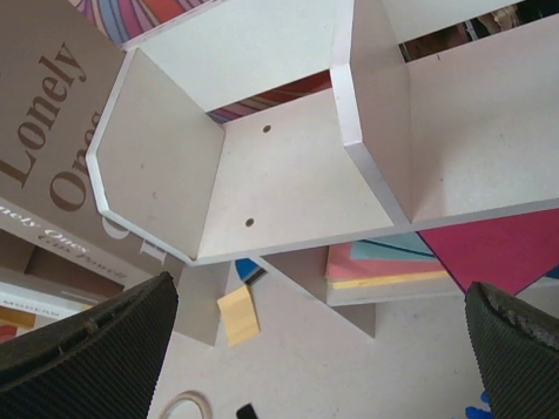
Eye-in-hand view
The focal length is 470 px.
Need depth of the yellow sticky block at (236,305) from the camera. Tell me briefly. Close to 663 millimetres.
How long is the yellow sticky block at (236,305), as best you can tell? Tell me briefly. 73 millimetres or so.
